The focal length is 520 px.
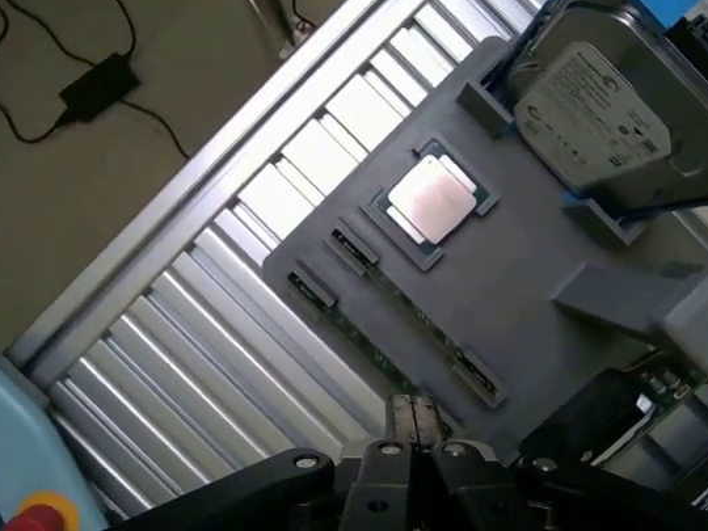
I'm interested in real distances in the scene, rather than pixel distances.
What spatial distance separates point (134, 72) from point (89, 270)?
1.00m

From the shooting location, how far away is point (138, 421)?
0.34 meters

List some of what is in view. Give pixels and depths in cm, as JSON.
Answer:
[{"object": "floor", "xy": [81, 180], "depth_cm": 119.8}, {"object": "square processor", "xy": [432, 197], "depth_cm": 30.4}, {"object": "grey holder tray", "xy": [515, 270], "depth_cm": 31.7}, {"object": "ram", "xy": [395, 332], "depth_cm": 32.2}]

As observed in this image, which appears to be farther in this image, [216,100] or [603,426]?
[216,100]

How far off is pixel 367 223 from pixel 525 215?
3.82 inches

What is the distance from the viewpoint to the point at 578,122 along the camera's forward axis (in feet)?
0.79

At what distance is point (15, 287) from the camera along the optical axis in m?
1.22

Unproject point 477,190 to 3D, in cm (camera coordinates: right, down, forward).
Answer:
(7.4, -4.4, 30.5)

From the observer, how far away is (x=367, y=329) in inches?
12.75

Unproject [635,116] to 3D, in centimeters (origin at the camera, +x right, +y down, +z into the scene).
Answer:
(11.3, -6.0, 20.3)

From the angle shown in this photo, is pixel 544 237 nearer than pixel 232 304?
Yes

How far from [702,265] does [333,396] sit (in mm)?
247

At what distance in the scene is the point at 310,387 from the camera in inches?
13.22

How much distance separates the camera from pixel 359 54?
325mm

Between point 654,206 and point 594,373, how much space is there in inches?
4.69

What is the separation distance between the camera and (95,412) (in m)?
0.34

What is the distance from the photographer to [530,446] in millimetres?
285

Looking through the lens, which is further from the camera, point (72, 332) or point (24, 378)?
point (72, 332)
